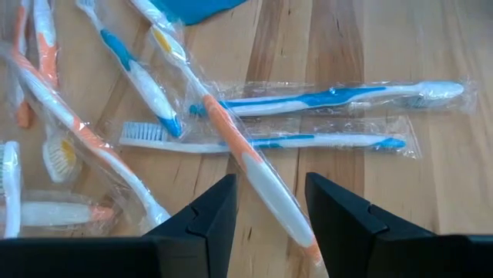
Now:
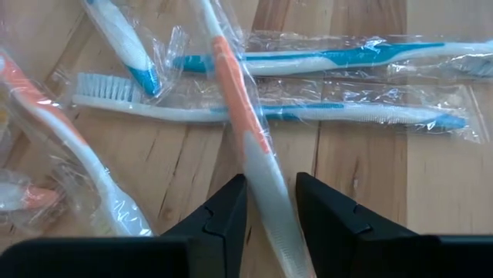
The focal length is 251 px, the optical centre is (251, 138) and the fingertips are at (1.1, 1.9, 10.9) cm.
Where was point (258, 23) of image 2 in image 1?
[250, 76]
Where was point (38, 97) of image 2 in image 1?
[99, 142]
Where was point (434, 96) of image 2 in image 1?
[382, 125]
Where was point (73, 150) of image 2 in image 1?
[124, 177]
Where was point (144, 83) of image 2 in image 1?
[171, 128]
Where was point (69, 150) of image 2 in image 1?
[121, 177]
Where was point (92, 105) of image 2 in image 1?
[133, 144]
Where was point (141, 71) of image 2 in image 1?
[168, 119]
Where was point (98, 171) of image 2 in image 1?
[142, 191]
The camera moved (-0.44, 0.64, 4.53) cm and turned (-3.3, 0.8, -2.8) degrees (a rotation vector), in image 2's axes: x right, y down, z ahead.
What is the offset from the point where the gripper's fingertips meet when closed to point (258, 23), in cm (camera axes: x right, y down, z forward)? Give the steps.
In image 1: (250, 76)
Lens distortion: small
Corrected for the turn = (250, 76) rotated by (3.3, -0.8, 2.8) degrees = (250, 60)
Disparity in y = 60 - 23 = 37 px
Pixels from centre = 60 - 138 = -78 px
Depth = (focal length · move down - pixels from centre · move ahead) / disparity = (251 · 0.64 - (-78) · 4.53) / 37 = (160.64 - (-353.34)) / 37 = 513.98 / 37 = 13.9 cm
Right of the camera = (x - centre x) · depth / focal length = (258 - 251) · 13.9 / 251 = 0.4 cm
Down from the camera = (y - centre y) · depth / focal length = (23 - 138) · 13.9 / 251 = -6.4 cm
Offset = (right, down, depth) - fingertips = (0.4, -6.4, 13.9) - (1.1, 1.9, 10.9) = (-0.7, -8.3, 3.0) cm
Between the fingers? no
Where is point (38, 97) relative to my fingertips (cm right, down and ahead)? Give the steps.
In image 1: (99, 142)
Lens distortion: small
Corrected for the turn = (99, 142) rotated by (3.3, -0.8, 2.8) degrees = (94, 120)
Disparity in x = 94 - 38 = 56 px
Pixels from centre = 94 - 251 = -157 px
Depth = (focal length · move right - pixels from centre · move ahead) / disparity = (251 · (-0.44) - (-157) · 4.53) / 56 = (-110.44 - (-711.21)) / 56 = 600.77 / 56 = 10.7 cm
Right of the camera = (x - centre x) · depth / focal length = (38 - 251) · 10.7 / 251 = -9.1 cm
Down from the camera = (y - centre y) · depth / focal length = (97 - 138) · 10.7 / 251 = -1.7 cm
Offset = (right, down, depth) - fingertips = (-9.1, -1.7, 10.7) - (1.1, 1.9, 10.9) = (-10.2, -3.6, -0.2) cm
Between the fingers? no
